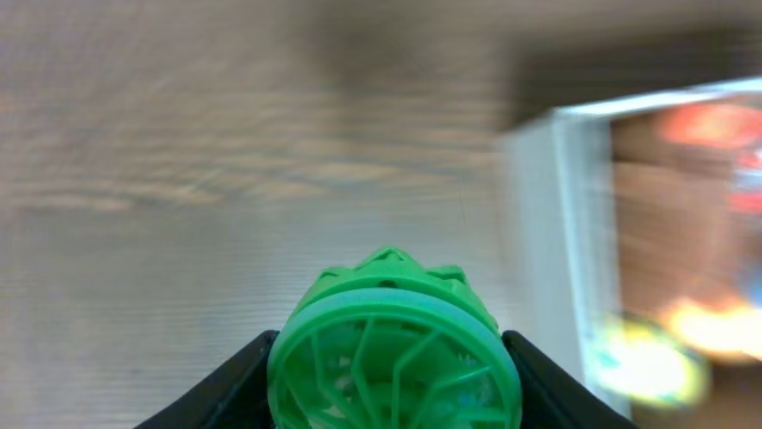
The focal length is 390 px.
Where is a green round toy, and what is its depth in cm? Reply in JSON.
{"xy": [389, 361], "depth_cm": 7.0}
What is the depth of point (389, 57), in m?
0.27
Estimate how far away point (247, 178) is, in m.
0.27
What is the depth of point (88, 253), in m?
0.27
